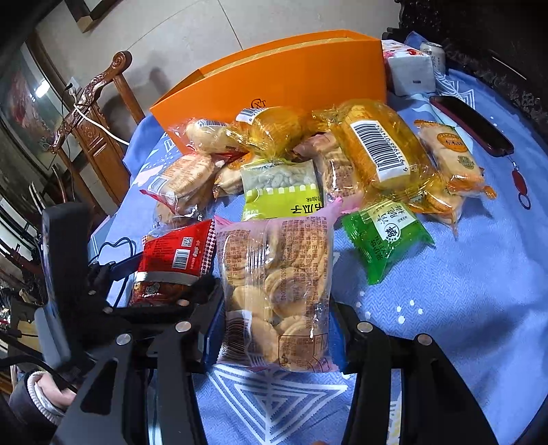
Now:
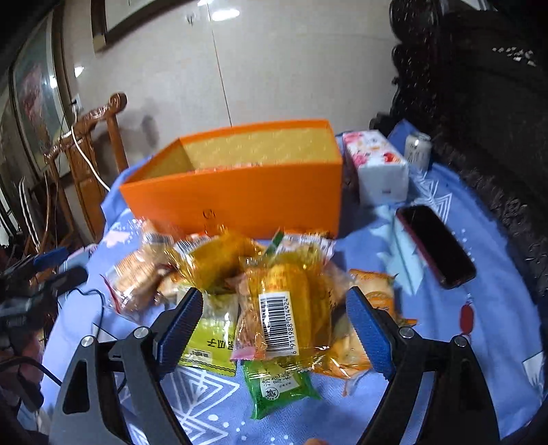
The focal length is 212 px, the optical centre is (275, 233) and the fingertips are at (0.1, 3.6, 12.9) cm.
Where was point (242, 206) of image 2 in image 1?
[292, 88]
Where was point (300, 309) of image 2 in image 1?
[395, 134]
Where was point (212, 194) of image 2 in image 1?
[258, 82]
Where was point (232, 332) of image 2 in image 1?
[316, 194]
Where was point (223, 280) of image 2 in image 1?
[292, 151]
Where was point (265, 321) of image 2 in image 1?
[365, 143]
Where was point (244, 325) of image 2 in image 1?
[333, 173]
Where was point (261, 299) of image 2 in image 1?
[354, 127]
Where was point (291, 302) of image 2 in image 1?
[383, 128]
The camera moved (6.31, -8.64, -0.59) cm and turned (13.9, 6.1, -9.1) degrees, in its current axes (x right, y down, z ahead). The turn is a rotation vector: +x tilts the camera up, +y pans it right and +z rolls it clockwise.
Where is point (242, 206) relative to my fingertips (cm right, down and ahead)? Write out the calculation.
Match in image 1: (292, 88)
Lens distortion: too large to triangulate
Estimated depth ≈ 26.5 cm
Right of the camera = (x − centre x) × depth / focal length = (242 − 275) × 26.5 / 212 = -4.1 cm
Down from the camera = (y − centre y) × depth / focal length = (206 − 233) × 26.5 / 212 = -3.4 cm
From the fingertips = (right, down, depth) − fingertips = (-4.1, -3.4, 26.5) − (0.1, 3.6, 12.9) = (-4.2, -7.0, 13.6) cm
If I closed now, would that point be between the fingertips? no
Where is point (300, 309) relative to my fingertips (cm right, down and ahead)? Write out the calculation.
Match in image 1: (395, 134)
Lens distortion: too large to triangulate
Estimated depth ≈ 15.7 cm
Right of the camera ≈ 2.0 cm
Down from the camera ≈ 5.9 cm
From the fingertips = (right, down, depth) − fingertips = (2.0, 5.9, 15.7) − (0.1, 3.6, 12.9) = (1.9, 2.3, 2.8) cm
If I closed now, would that point be between the fingertips? no
